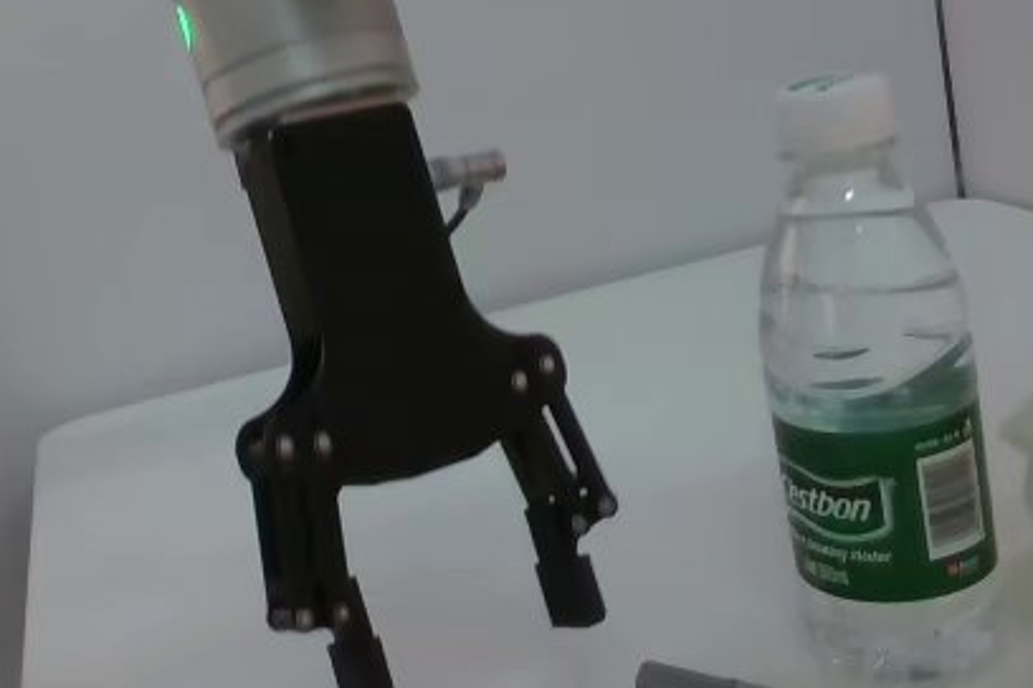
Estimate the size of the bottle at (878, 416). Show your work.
Real size ≈ 17.9 cm
Opposite edges: (826, 80), (918, 675)
Apparent size = √((918 − 826)² + (675 − 80)²) = 602 px
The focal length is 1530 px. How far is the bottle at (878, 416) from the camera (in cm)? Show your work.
Distance = focal length × real size ÷ apparent size = 1530 × 17.9 ÷ 602 = 45.5 cm
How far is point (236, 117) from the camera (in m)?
0.386
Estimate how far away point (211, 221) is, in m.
0.900
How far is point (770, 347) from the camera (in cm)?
46.5
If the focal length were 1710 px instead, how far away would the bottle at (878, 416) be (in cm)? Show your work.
Distance = focal length × real size ÷ apparent size = 1710 × 17.9 ÷ 602 = 50.8 cm
